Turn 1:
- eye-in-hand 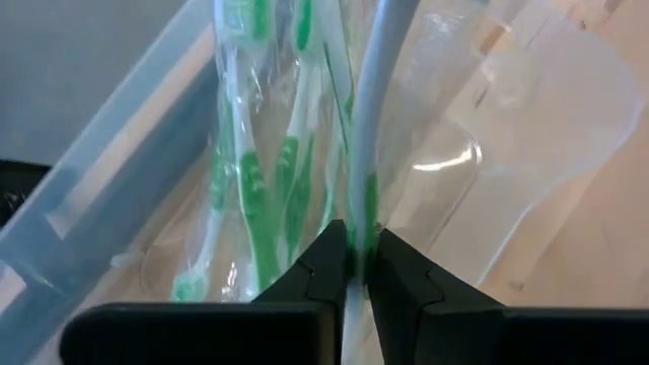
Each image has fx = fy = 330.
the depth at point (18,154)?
0.184 m
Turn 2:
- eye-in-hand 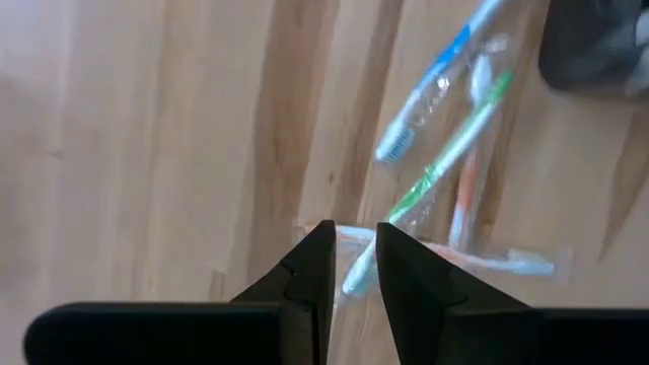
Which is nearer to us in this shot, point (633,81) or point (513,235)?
point (633,81)
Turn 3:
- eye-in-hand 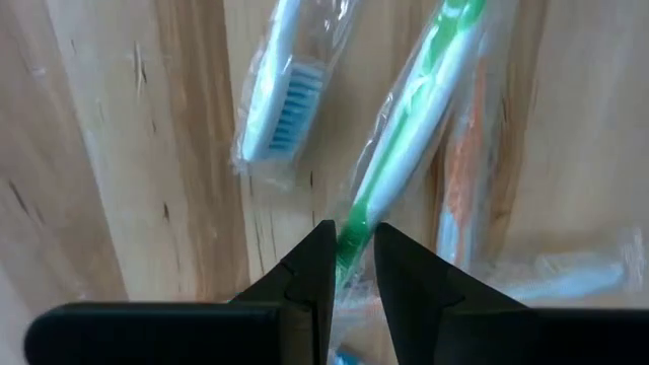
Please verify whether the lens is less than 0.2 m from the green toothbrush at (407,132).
yep
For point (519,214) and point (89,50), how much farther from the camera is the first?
0.042 m
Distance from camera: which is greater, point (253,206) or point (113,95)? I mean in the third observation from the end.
point (113,95)
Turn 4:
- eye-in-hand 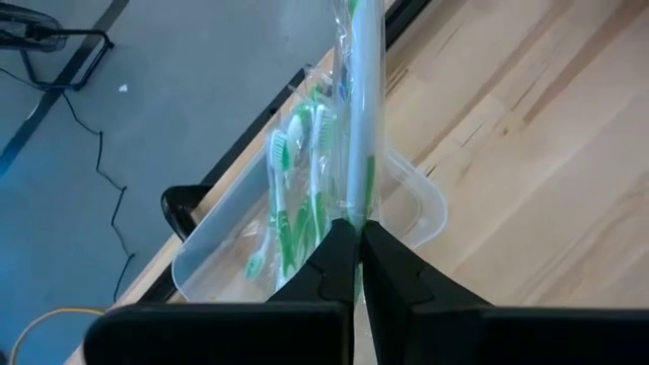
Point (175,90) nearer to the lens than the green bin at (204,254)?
nope
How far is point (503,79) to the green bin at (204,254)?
0.326 m
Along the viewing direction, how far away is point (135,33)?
1.379 m
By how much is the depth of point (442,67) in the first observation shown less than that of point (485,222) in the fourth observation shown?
0.104 m
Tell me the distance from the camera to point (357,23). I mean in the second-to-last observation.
0.092 m
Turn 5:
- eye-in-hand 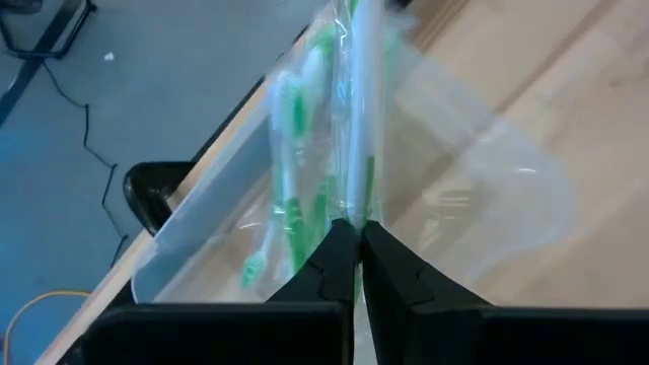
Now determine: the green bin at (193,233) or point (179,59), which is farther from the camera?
point (179,59)
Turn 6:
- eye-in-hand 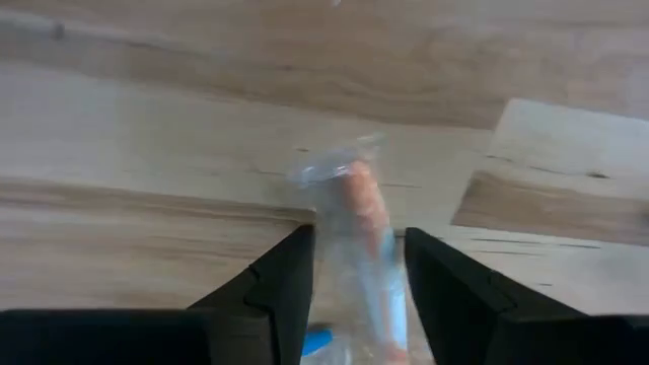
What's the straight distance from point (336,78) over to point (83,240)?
0.100 m
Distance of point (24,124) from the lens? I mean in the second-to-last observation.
1.387 m
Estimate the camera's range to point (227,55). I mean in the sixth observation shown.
0.081 m
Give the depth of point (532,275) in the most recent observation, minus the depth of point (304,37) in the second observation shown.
-0.096 m
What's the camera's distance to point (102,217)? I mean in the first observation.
0.144 m
